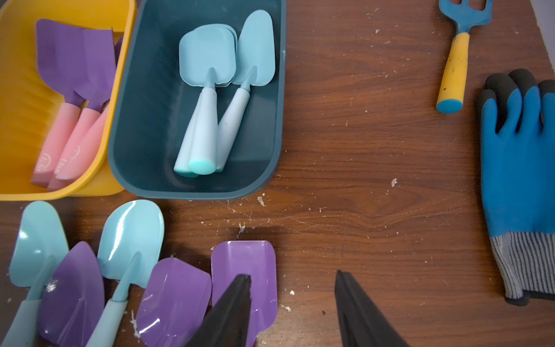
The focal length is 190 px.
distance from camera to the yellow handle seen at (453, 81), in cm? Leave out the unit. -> 24.2
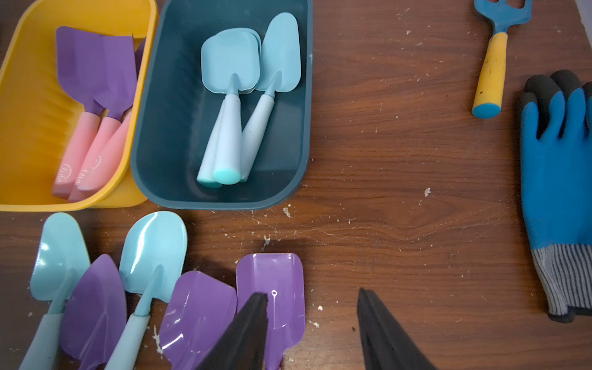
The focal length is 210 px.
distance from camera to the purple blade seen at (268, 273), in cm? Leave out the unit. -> 21.2
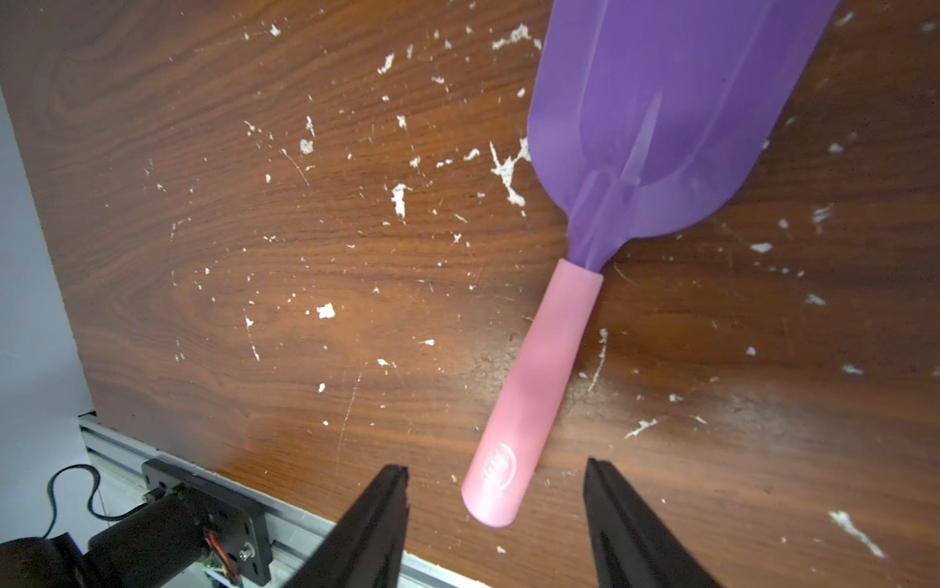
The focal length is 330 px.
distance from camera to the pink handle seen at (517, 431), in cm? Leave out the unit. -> 12.8
